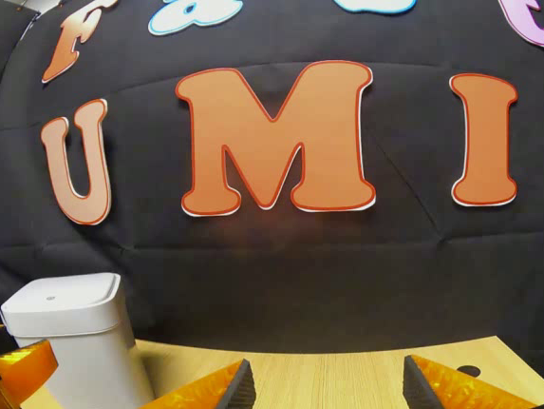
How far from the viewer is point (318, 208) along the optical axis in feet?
1.67

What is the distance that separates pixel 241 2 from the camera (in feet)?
1.61

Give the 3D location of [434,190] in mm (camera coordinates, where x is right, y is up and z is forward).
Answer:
(278, 31, 476)

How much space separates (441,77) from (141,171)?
595mm

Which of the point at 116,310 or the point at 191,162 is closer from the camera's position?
the point at 116,310

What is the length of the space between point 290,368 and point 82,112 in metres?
0.75

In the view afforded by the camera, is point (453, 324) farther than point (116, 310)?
Yes

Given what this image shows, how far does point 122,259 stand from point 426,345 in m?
0.69

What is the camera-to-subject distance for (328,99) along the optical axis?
481 mm

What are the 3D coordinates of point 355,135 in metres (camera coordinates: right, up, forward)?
(0.135, 0.131, 0.482)

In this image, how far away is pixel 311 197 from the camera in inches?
20.02

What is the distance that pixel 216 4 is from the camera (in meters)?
0.50

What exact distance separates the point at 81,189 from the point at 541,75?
101.5cm

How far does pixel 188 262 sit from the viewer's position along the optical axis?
0.58 meters

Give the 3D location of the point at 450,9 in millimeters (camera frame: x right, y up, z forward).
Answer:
(333, 463, 421)

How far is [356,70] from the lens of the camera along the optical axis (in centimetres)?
46.7

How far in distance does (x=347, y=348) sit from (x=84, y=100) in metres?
0.83

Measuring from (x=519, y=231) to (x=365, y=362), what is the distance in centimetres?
43.0

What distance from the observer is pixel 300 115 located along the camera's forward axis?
0.49m

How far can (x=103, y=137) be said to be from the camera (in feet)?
1.86
